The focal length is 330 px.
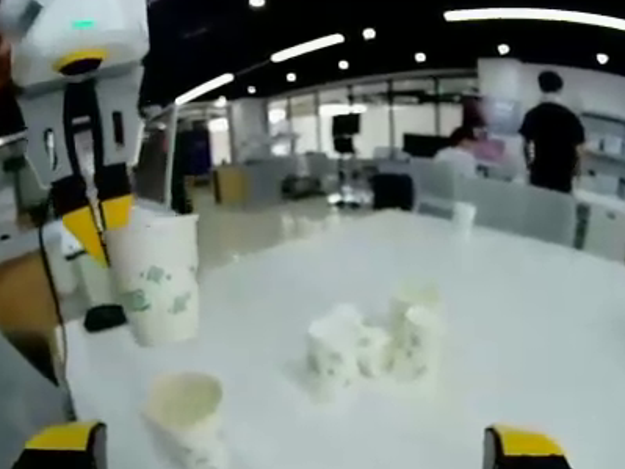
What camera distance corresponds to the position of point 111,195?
211 millimetres

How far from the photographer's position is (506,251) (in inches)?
34.27

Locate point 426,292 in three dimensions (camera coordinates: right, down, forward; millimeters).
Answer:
(165, 79, 455)

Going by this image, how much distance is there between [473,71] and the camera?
210.80 inches

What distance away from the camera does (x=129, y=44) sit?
0.14 m

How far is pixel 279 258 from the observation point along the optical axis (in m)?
0.87

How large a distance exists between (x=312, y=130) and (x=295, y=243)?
6.33 meters

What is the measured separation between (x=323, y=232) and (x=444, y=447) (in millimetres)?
849

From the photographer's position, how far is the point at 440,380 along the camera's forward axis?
38.1 centimetres

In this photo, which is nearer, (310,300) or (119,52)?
(119,52)

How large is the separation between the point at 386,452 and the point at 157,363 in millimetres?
345

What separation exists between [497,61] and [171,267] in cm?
624.0

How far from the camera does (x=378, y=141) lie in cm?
691.6

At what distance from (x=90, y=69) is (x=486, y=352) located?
21.79 inches

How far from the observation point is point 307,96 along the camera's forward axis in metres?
6.72

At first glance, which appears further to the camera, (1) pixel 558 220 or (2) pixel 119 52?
(1) pixel 558 220

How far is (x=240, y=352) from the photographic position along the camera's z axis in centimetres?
46.3

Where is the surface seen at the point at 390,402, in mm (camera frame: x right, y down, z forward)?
(96, 195, 350)

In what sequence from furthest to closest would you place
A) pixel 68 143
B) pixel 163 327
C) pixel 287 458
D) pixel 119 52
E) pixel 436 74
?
pixel 436 74 → pixel 287 458 → pixel 163 327 → pixel 68 143 → pixel 119 52

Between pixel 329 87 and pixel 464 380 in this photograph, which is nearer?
pixel 464 380

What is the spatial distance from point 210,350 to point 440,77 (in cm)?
694.6

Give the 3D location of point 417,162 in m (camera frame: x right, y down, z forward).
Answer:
(0.844, -0.595, 2.562)

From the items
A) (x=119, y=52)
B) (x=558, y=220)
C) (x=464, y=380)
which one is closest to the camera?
(x=119, y=52)
